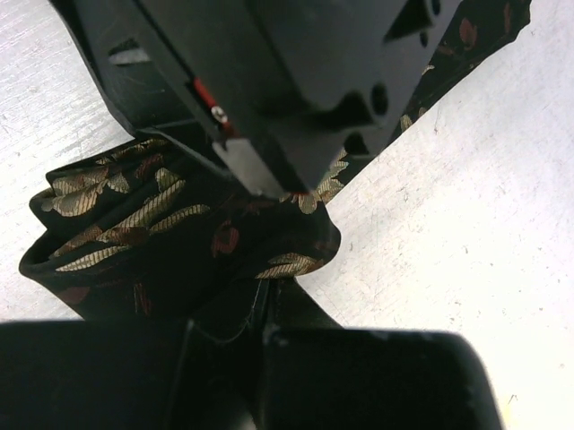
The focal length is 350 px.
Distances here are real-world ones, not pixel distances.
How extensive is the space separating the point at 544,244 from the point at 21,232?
0.265m

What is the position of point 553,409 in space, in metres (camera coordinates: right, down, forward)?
(0.187, 0.133, 0.243)

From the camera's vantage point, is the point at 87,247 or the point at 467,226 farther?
the point at 467,226

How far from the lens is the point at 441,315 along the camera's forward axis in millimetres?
193

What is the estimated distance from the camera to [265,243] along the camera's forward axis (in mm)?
126

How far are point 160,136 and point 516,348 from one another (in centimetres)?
24.0

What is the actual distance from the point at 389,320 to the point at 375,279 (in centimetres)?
2.5

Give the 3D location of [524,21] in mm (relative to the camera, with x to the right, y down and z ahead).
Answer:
(115, -96, 168)

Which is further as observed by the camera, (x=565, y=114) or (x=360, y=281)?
(x=565, y=114)

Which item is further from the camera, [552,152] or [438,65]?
[552,152]

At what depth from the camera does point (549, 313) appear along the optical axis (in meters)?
0.224

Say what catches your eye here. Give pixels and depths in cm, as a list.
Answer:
- loose coil (180, 233): 11.5 cm

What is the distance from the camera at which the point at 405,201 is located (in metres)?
0.172

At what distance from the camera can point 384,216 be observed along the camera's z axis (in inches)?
6.67

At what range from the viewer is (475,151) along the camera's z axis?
181mm

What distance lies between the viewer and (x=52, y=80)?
0.382ft

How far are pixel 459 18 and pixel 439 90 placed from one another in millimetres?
31

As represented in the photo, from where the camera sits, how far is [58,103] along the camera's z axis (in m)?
0.118
